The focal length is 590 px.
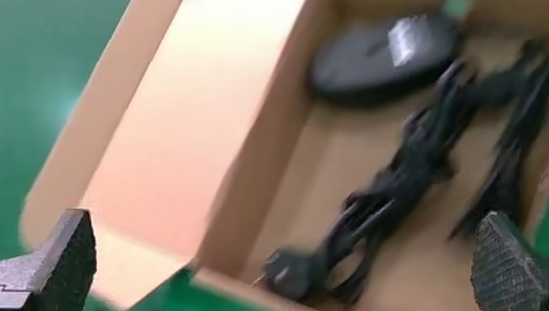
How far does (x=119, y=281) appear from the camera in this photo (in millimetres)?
400

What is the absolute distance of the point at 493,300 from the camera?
0.481ft

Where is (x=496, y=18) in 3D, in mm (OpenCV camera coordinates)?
(143, -88, 395)

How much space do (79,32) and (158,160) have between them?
1327mm

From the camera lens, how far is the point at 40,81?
1608mm

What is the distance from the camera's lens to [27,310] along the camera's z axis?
0.111 m

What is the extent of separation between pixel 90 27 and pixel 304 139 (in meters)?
1.354

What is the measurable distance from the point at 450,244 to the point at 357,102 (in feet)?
0.392

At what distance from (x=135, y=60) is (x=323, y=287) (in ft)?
0.913

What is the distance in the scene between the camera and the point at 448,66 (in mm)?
394

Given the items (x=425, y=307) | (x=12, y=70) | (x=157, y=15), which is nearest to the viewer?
(x=425, y=307)

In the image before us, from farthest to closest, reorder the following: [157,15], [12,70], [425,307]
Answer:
[12,70], [157,15], [425,307]

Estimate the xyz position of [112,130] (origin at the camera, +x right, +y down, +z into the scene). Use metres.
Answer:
(-0.140, -0.021, 0.510)

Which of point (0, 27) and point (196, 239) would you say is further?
point (0, 27)

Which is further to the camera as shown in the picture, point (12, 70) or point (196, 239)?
point (12, 70)

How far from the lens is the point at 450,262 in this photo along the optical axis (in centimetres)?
36.3

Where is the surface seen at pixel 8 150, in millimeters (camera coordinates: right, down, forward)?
(-699, -12, 1532)

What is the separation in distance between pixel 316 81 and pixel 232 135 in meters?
0.074

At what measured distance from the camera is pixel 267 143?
420 millimetres

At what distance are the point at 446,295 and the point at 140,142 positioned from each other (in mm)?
257

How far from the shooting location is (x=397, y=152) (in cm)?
39.9

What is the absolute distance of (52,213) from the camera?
1.632ft
